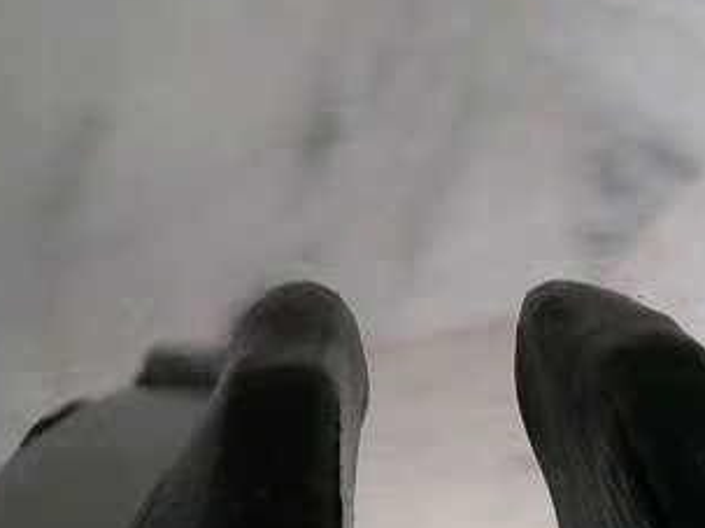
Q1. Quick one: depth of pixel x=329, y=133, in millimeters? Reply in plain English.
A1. Looking through the camera, pixel x=329, y=133 is about 675 mm away.

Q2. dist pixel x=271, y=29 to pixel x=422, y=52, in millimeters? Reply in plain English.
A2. Straight-line distance, pixel x=271, y=29 to pixel x=422, y=52: 111 mm.

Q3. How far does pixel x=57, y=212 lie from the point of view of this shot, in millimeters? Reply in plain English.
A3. The camera is separated from pixel x=57, y=212 by 672 mm.

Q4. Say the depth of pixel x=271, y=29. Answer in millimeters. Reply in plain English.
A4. The photo places pixel x=271, y=29 at a depth of 676 mm.

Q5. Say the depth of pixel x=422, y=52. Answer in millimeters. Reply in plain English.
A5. Measured from the camera, pixel x=422, y=52 is 677 mm away.

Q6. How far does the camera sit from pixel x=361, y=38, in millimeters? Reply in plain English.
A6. The scene depth at pixel x=361, y=38 is 676 mm.

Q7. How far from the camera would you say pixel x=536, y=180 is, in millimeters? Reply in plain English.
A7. Seen from the camera, pixel x=536, y=180 lies at a depth of 679 mm.

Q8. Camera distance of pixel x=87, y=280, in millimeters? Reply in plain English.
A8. Measured from the camera, pixel x=87, y=280 is 671 mm away.

